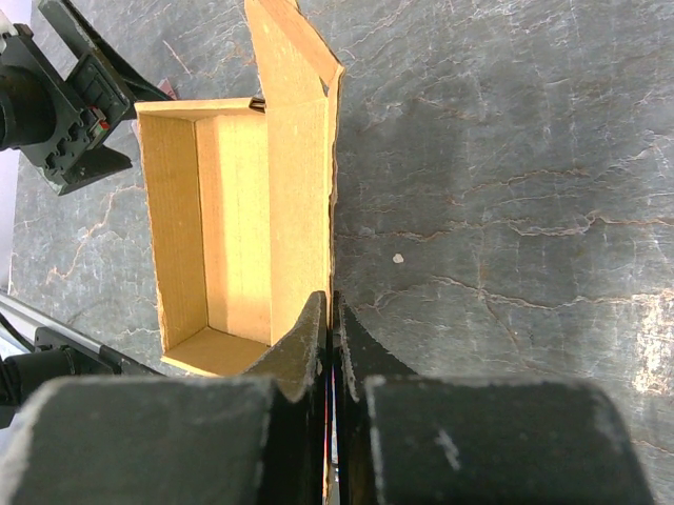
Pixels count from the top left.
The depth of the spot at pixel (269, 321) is 30.3 cm.
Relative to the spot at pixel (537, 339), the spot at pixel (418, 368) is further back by 3.7 cm.
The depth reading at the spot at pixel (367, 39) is 28.4 cm.
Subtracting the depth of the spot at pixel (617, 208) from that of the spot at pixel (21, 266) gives 39.6 cm.
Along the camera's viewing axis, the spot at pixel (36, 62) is 29.7 cm out.
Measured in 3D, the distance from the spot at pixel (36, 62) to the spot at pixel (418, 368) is 34.6 cm.
